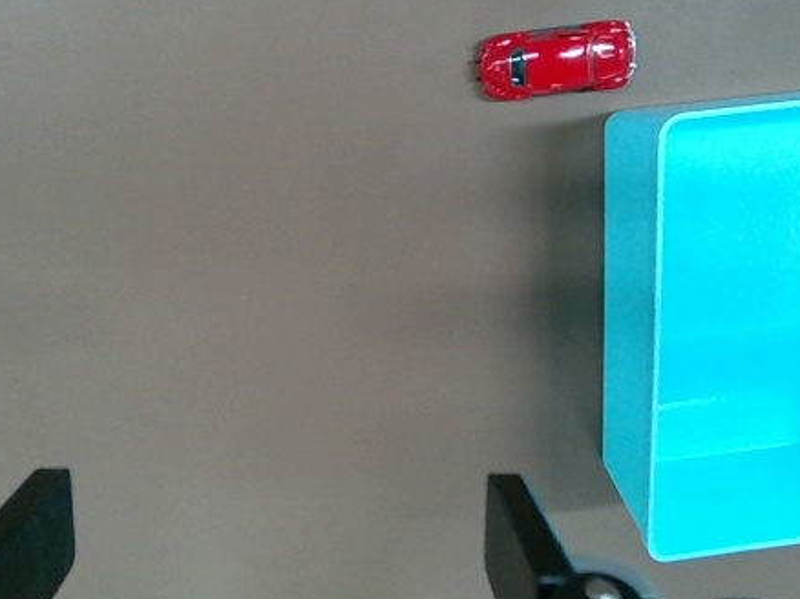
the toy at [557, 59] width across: 4.4 cm
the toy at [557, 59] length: 10.9 cm
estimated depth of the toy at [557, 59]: 48.3 cm
